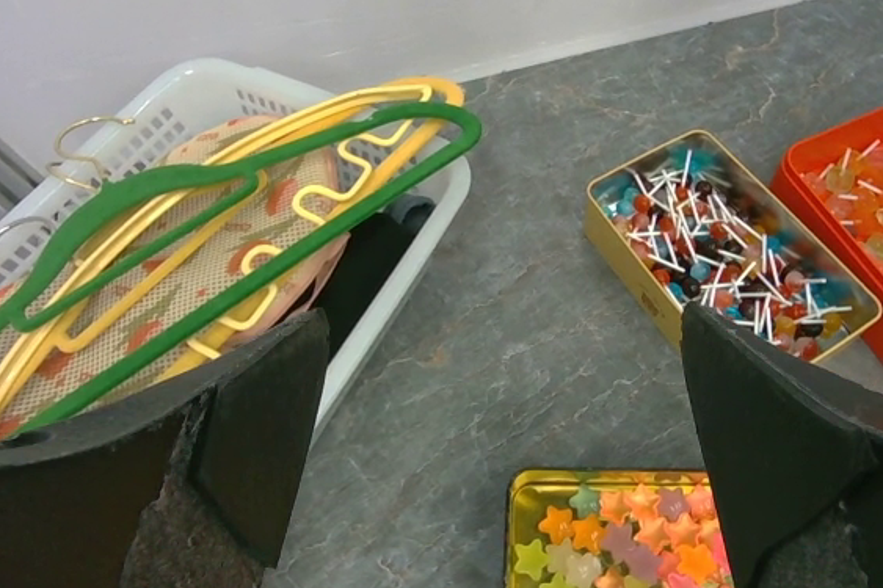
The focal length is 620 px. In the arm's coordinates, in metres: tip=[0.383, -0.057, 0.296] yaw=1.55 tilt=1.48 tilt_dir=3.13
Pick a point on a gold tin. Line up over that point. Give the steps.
Gold tin: pixel (537, 488)
Going straight down, the gripper lands at: (536, 530)
Gap right in the image ≈ 0.001 m
Gap up in the image ≈ 0.025 m
Image right, in the arm's axes = (cos(yaw), sin(yaw)) = (cos(1.55), sin(1.55)) = (0.021, 1.000)
Image up, in the arm's axes = (-sin(yaw), cos(yaw)) = (-1.000, 0.021)
Move = gap right * image right + gap up * image up = 0.001 * (0.021, 1.000) + 0.025 * (-1.000, 0.021) = (-0.025, 0.002) m
New position = tip + move = (0.383, -0.057) + (-0.025, 0.002) = (0.358, -0.055) m
Distance to move = sqrt((-0.025)^2 + 0.002^2) = 0.025 m
Lined up already (within 0.02 m)? 0.025 >= 0.02, so no
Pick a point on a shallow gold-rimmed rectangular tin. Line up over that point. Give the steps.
Shallow gold-rimmed rectangular tin: pixel (599, 228)
Going straight down, the gripper lands at: (536, 530)
Gap right in the image ≈ 0.054 m
Gap up in the image ≈ 0.204 m
Image right, in the arm's axes = (cos(yaw), sin(yaw)) = (cos(1.55), sin(1.55)) = (0.021, 1.000)
Image up, in the arm's axes = (-sin(yaw), cos(yaw)) = (-1.000, 0.021)
Move = gap right * image right + gap up * image up = 0.054 * (0.021, 1.000) + 0.204 * (-1.000, 0.021) = (-0.203, 0.058) m
New position = tip + move = (0.383, -0.057) + (-0.203, 0.058) = (0.180, 0.001) m
Distance to move = sqrt((-0.203)^2 + 0.058^2) = 0.211 m
Lined up already (within 0.02 m)? 0.211 >= 0.02, so no
